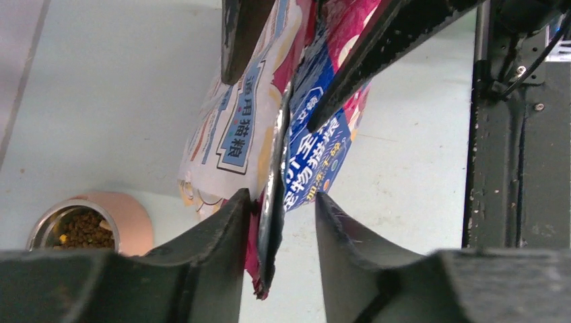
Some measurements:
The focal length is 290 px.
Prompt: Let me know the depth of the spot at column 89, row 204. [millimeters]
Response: 383 millimeters.

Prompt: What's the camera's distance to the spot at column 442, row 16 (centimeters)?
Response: 8.2 centimeters.

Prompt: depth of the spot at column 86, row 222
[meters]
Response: 0.401 meters.

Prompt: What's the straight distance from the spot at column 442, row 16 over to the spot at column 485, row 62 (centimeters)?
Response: 41.3 centimeters.

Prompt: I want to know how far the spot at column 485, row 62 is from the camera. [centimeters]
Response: 40.5 centimeters.

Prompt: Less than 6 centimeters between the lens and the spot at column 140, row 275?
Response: Yes.

